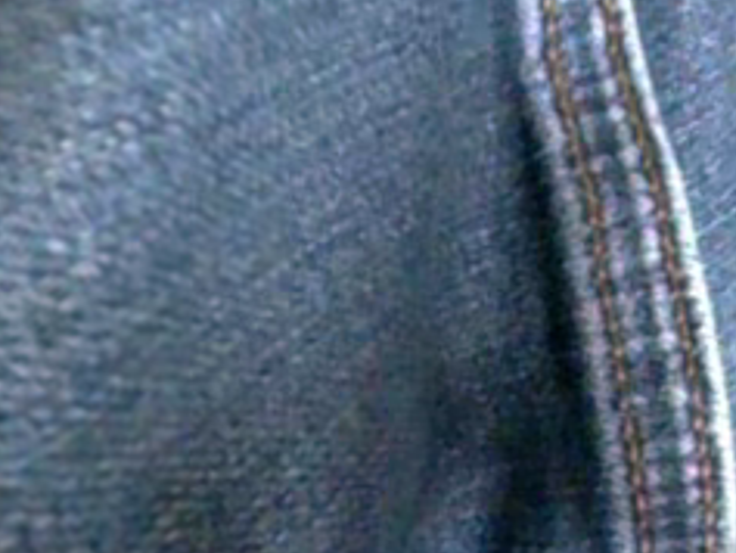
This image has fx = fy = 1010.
Prompt: Estimate the distance between the camera and point (x=26, y=414). I need it in mm. Just the number.
Response: 64

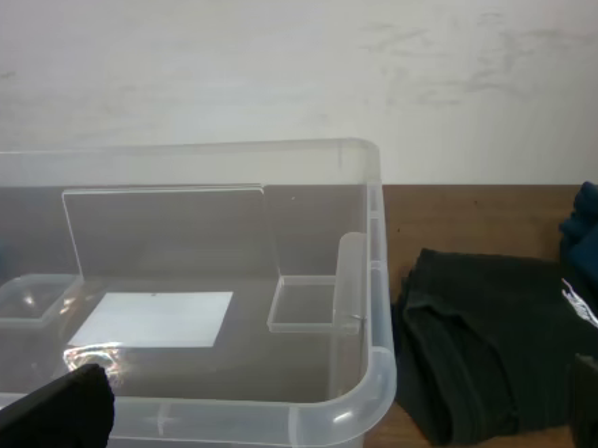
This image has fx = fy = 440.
Prompt: Estimate the distance between the camera and point (x=566, y=391). I need it in mm. Just the number.
Response: 84

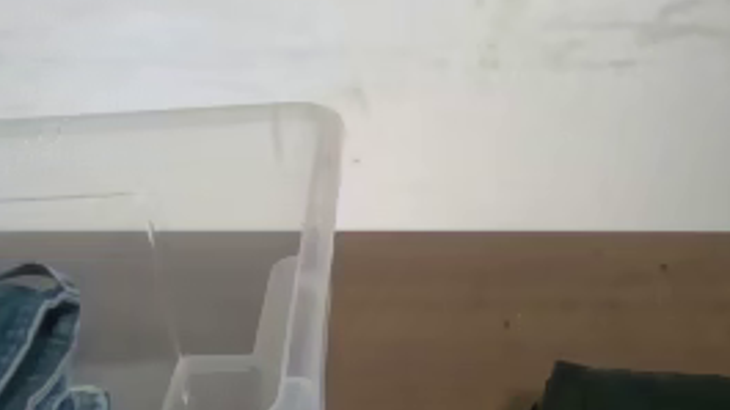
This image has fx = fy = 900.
Prompt: Estimate the distance between the camera and point (x=75, y=56). I need it in mm. Just the number.
Response: 617

